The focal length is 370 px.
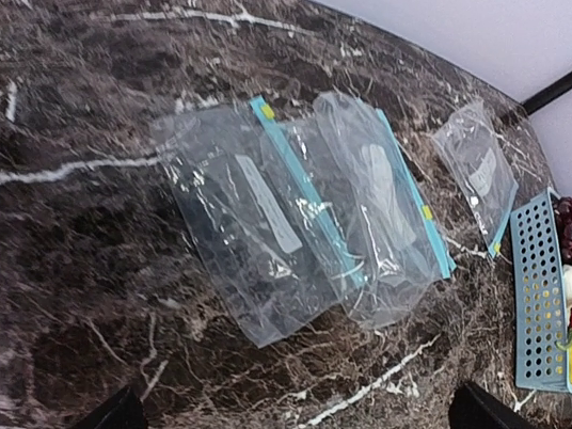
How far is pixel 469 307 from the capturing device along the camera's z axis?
38.6 cm

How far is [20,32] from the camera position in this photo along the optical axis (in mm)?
250

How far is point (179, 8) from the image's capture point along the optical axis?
1.138ft

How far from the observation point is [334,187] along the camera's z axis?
0.348 metres

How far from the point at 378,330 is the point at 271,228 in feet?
0.443

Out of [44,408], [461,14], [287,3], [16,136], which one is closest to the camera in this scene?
[44,408]

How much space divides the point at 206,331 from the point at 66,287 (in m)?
0.103

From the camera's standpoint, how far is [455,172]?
1.474 feet

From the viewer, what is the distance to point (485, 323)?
0.390 metres

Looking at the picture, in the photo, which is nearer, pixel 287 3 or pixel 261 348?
pixel 261 348

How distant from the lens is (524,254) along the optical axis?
446 mm

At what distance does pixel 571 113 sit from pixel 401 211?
29.72 inches

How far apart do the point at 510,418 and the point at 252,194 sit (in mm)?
254

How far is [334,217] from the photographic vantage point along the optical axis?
329 mm

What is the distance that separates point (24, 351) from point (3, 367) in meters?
0.019

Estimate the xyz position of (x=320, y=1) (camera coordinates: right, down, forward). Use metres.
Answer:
(0.052, -0.327, 0.496)

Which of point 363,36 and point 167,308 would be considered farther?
point 363,36

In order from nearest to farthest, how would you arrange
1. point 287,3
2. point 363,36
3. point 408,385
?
point 408,385
point 287,3
point 363,36

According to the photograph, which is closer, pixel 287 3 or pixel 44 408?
pixel 44 408

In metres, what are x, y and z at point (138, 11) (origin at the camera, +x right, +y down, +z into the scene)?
(-0.154, -0.211, 0.319)

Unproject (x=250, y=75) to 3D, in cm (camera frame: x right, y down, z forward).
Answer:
(-3.7, -14.1, 35.4)

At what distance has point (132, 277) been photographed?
236 mm

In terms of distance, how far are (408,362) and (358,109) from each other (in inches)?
9.83
